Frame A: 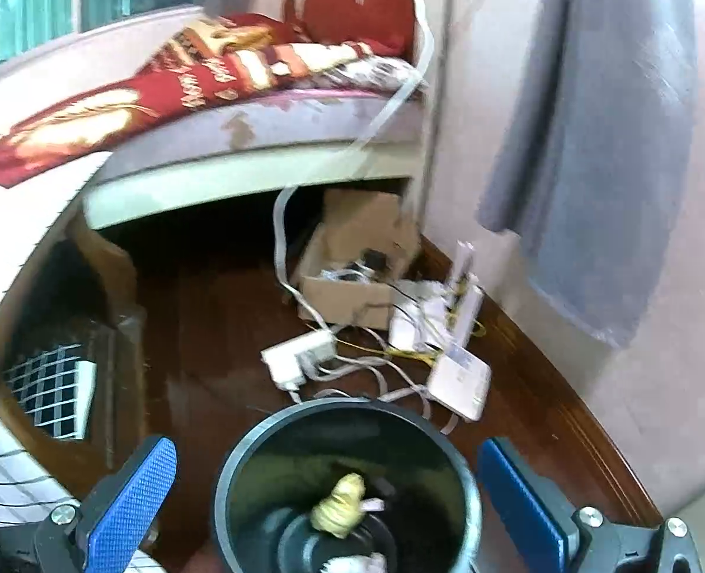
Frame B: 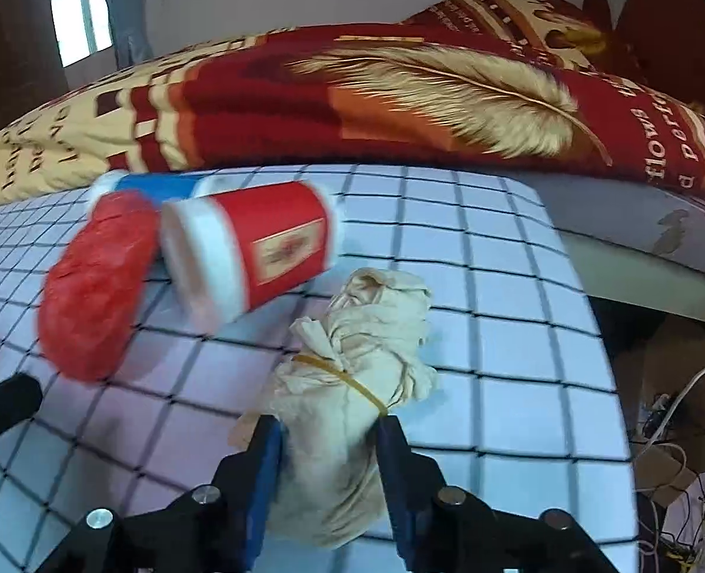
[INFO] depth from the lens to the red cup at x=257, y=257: 15.2cm
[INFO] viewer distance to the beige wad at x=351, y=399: 10.4cm
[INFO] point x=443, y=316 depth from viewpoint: 18.4cm
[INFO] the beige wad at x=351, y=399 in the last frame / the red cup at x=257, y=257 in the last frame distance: 7.8cm
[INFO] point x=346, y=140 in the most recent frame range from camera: 33.1cm
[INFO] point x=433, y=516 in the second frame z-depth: 6.3cm
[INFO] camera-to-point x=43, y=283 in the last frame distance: 22.5cm
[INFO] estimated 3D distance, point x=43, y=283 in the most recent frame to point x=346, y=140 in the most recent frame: 30.7cm
